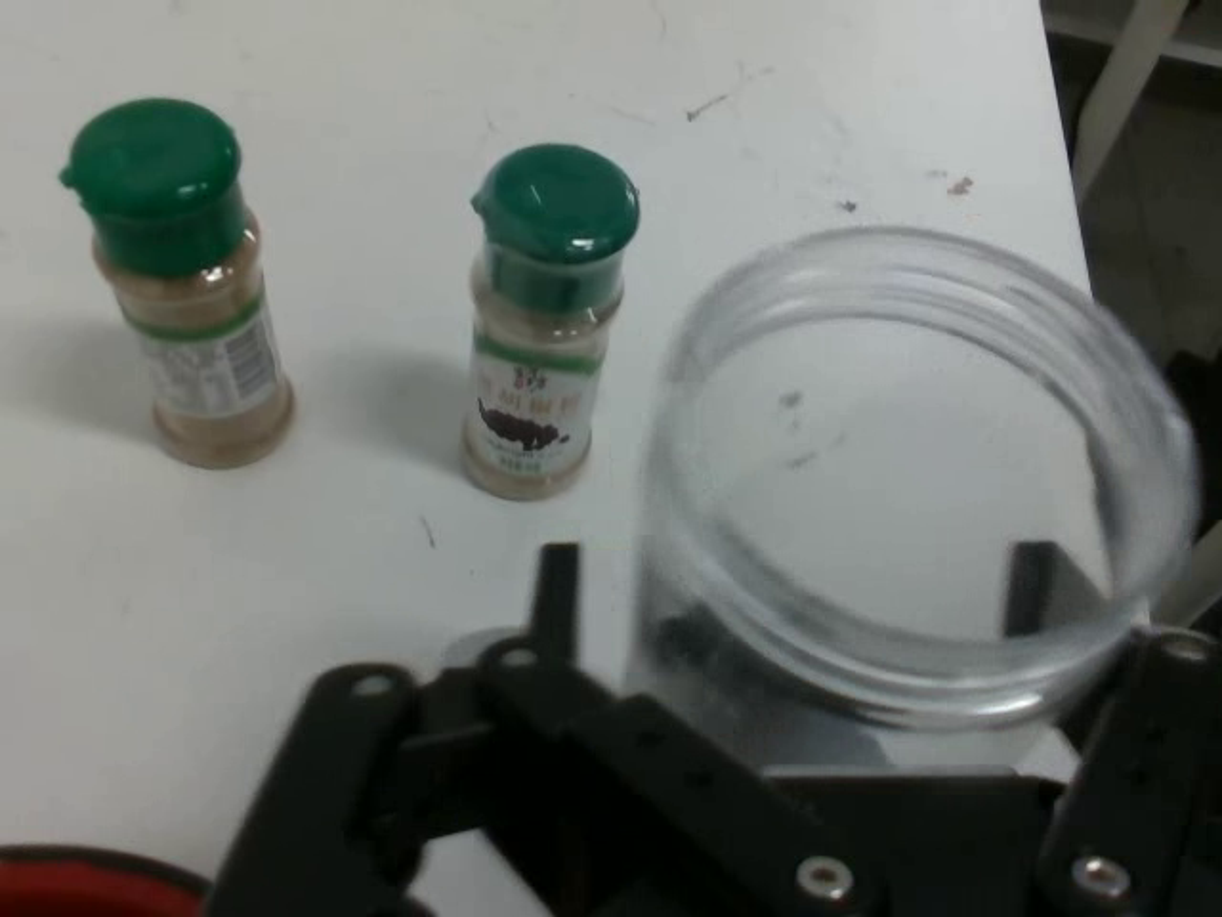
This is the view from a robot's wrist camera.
the small spice bottle @ <155, 163> real width = 3.4 cm
